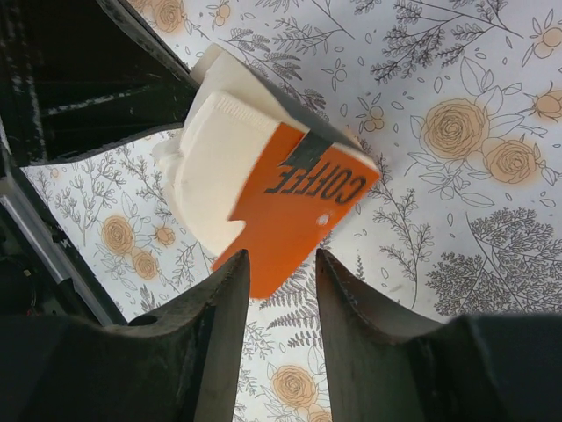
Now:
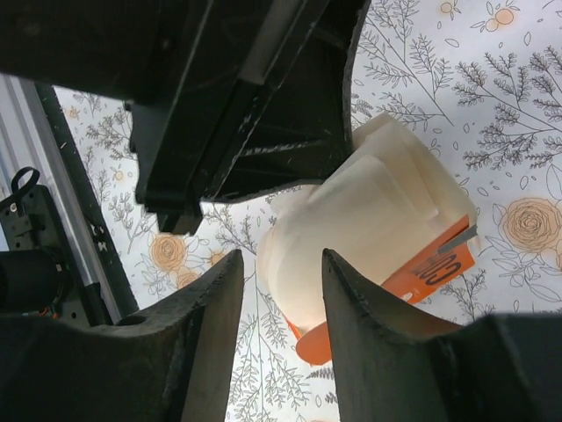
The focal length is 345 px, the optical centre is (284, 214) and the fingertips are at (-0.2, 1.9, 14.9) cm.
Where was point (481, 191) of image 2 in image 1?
[395, 105]
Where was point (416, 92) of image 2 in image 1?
[310, 11]
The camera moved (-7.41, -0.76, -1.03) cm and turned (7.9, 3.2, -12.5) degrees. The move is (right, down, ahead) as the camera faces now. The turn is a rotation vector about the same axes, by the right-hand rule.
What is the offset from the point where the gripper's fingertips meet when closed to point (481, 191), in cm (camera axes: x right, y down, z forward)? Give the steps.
Same point in image 1: (395, 105)
Lens distortion: small
With the camera's turn undone = (395, 105) rotated by (-7.9, -3.2, 12.5) degrees = (386, 180)
Parallax in x = 386 - 481 = -95 px
Pixels from centre = 386 - 284 = 102 px
Depth = (focal length * move right - pixels from centre * move ahead) / parallax = (345 * (-7.41) - 102 * (-1.03)) / (-95) = (-2556.45 - (-105.06)) / (-95) = -2451.39 / (-95) = 25.8 cm
Right of the camera ≈ 14.9 cm
Down from the camera ≈ -1.8 cm
From the fingertips = (right, down, depth) - fingertips = (14.9, -1.8, 25.8) - (-0.2, 1.9, 14.9) = (15.1, -3.7, 10.9) cm
Between the fingers? no
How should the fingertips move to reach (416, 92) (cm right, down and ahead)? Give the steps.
Same point in image 1: (310, 11)
Lens distortion: small
With the camera's turn undone = (310, 11) rotated by (-7.9, -3.2, 12.5) degrees = (325, 79)
Parallax in x = 325 - 416 = -91 px
Pixels from centre = 325 - 284 = 41 px
Depth = (focal length * move right - pixels from centre * move ahead) / parallax = (345 * (-7.41) - 41 * (-1.03)) / (-91) = (-2556.45 - (-42.23)) / (-91) = -2514.22 / (-91) = 27.6 cm
Right of the camera = (x - centre x) * depth / focal length = (416 - 284) * 27.6 / 345 = 10.6 cm
Down from the camera = (y - centre y) * depth / focal length = (92 - 214) * 27.6 / 345 = -9.8 cm
From the fingertips = (right, down, depth) - fingertips = (10.6, -9.8, 27.6) - (-0.2, 1.9, 14.9) = (10.8, -11.7, 12.7) cm
Between the fingers? no
